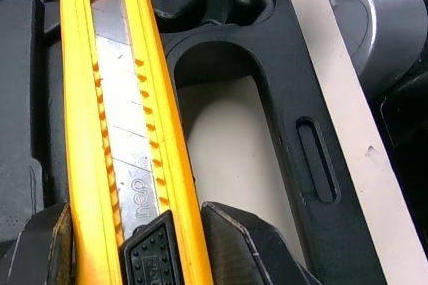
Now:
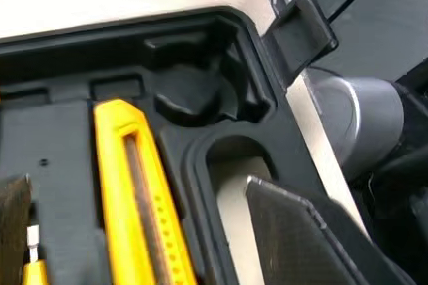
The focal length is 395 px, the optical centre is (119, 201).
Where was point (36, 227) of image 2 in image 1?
out of view
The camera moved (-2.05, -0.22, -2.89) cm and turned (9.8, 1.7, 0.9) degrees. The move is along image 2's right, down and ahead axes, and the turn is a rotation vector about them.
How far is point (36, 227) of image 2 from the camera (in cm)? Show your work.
In image 1: out of view, so can't triangulate
Depth by eye ≈ 14.5 cm
